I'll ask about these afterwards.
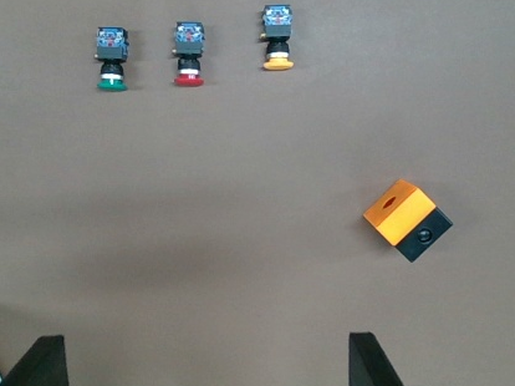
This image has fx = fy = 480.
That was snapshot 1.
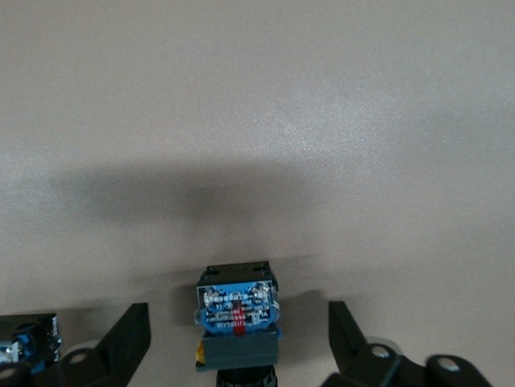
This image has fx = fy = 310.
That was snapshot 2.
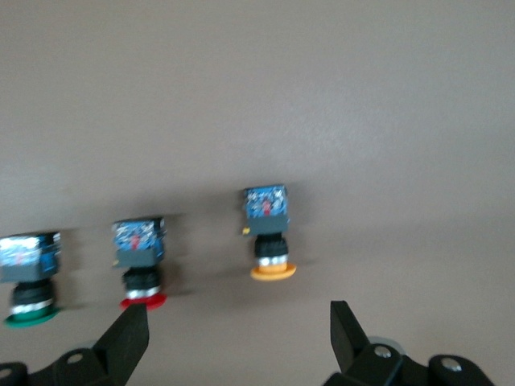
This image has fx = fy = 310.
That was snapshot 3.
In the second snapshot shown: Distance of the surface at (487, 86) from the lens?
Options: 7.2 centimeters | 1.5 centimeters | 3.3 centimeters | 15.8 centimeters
15.8 centimeters

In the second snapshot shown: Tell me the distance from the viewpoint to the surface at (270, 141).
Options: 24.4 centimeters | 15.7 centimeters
15.7 centimeters

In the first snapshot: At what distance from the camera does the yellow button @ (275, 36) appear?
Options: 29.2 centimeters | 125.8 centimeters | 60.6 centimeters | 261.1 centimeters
60.6 centimeters

